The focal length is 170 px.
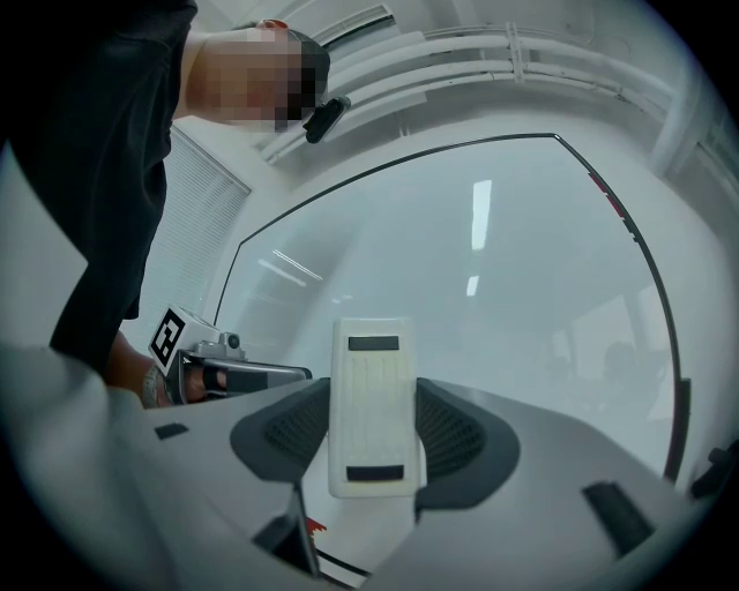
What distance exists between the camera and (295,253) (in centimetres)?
42.9

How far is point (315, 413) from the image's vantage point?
0.293 ft

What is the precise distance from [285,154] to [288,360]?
1.555 meters

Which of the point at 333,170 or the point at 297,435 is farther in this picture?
the point at 333,170

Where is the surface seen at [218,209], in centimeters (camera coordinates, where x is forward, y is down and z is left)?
(83.3, -53.4, 96.2)

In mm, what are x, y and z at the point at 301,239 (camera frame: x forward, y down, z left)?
(438, -145, 184)

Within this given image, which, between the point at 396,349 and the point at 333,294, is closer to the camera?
the point at 396,349

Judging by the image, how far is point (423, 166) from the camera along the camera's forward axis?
0.345 metres

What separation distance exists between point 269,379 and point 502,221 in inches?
14.74

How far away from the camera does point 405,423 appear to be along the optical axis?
3.84 inches

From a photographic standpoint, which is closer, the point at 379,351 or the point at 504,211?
the point at 379,351

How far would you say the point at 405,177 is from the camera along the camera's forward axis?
355 millimetres

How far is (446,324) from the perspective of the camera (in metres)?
0.219

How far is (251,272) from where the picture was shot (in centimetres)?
52.0

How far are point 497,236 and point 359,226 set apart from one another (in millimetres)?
258

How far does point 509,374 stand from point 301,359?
0.323 meters

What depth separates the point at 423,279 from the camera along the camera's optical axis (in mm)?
255

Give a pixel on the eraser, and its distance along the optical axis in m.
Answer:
(372, 403), 0.102 m
